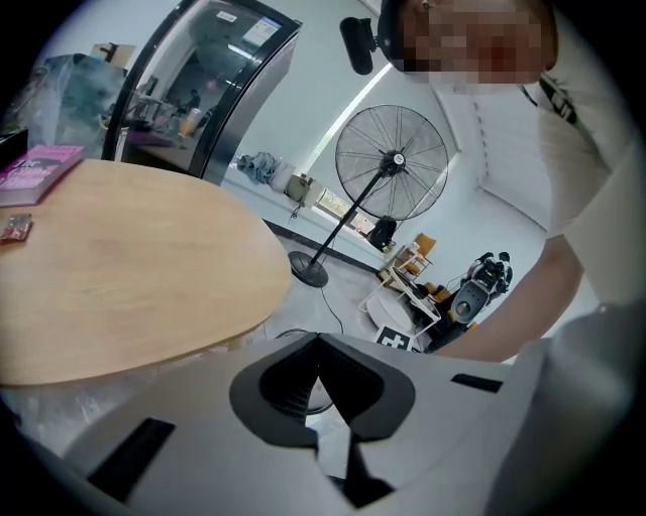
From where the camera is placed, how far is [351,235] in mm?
1796

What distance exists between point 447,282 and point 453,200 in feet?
4.944

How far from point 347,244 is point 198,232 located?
1733 mm

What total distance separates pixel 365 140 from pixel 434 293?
260.4 cm

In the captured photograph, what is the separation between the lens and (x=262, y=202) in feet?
4.013

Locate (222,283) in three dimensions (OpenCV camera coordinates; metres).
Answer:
(-0.138, 0.035, 0.195)

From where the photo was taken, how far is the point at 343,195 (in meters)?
1.636

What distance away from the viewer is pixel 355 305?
1328 mm

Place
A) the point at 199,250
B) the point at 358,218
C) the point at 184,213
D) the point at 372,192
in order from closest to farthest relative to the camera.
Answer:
the point at 199,250 < the point at 184,213 < the point at 372,192 < the point at 358,218

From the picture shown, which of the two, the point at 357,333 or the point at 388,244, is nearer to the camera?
the point at 357,333

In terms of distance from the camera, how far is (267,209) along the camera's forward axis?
1278 mm

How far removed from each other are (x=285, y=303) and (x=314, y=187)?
1.028 meters

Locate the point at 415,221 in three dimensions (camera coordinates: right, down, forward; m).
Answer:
(1.485, -0.590, 2.116)

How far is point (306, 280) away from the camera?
3.716 ft

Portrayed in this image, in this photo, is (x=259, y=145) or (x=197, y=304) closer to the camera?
(x=197, y=304)

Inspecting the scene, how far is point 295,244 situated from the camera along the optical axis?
1.559 m

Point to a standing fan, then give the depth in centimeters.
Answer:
(393, 162), 82.9 centimeters

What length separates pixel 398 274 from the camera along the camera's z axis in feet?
3.846
